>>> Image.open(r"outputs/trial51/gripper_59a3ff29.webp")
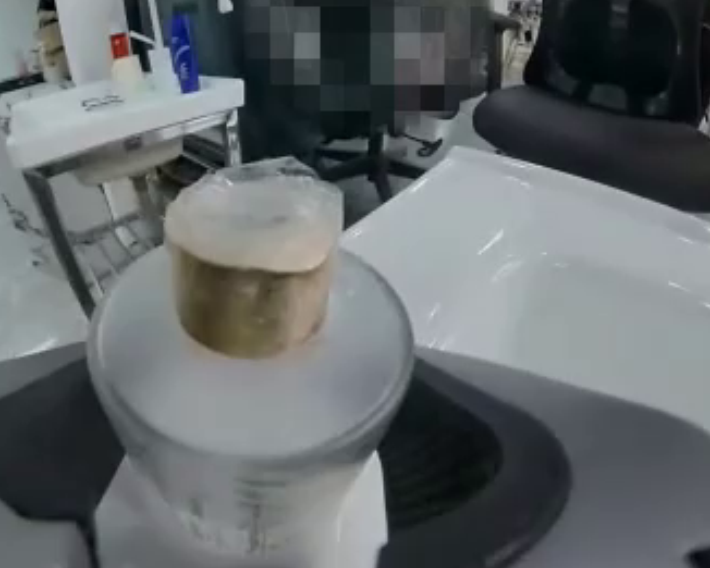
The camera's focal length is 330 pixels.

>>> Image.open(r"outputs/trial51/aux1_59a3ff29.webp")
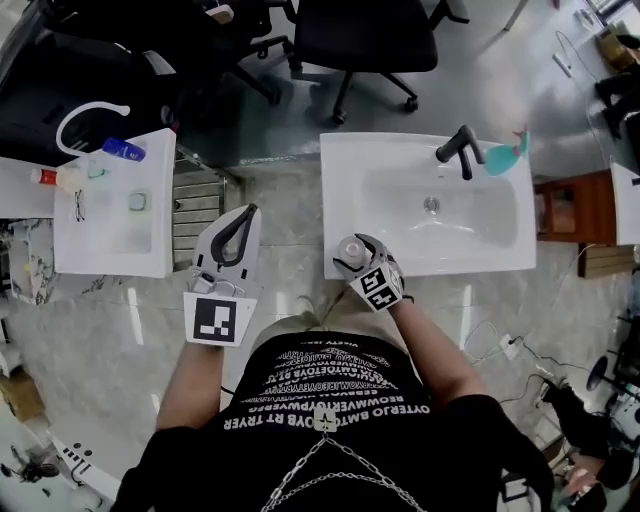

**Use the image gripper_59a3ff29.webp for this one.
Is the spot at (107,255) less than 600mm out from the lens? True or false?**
false

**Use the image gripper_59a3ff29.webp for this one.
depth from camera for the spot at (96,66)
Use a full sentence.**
Along the camera's viewing axis, the spot at (96,66) is 809mm out.

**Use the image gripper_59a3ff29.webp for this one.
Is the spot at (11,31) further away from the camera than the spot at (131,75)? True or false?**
true

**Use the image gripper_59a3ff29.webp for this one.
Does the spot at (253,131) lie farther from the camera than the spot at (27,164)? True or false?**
true

